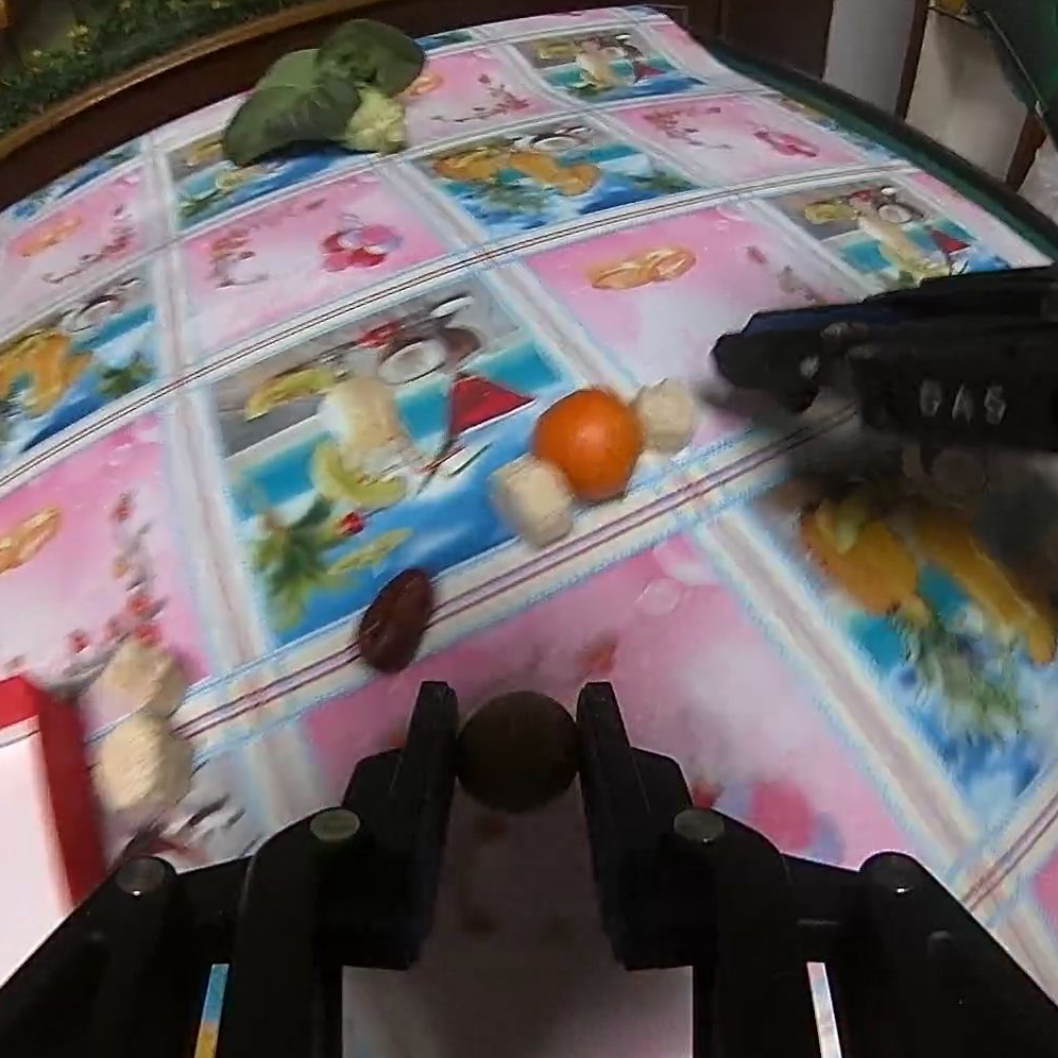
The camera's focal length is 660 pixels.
**What distance is the dark brown date near <391, 629> from the camera at (inches)? Leave out the unit.**
6.5

**How wide does the hand have to open to take the orange (inches)? Leave out the unit.**
1.2

**If I'm looking through this camera, how far away is the orange (inches)? Leave out the unit.**
6.9

